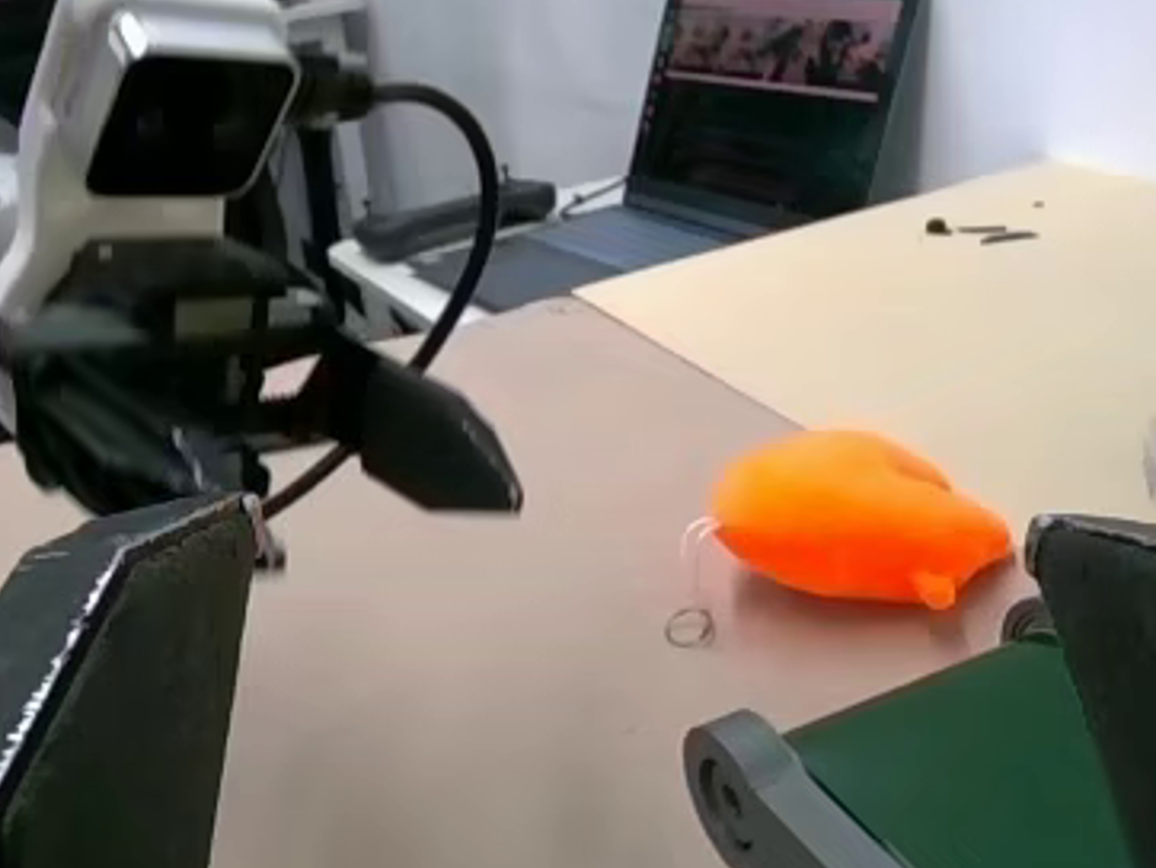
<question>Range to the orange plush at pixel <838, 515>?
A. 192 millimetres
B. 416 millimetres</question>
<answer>B</answer>
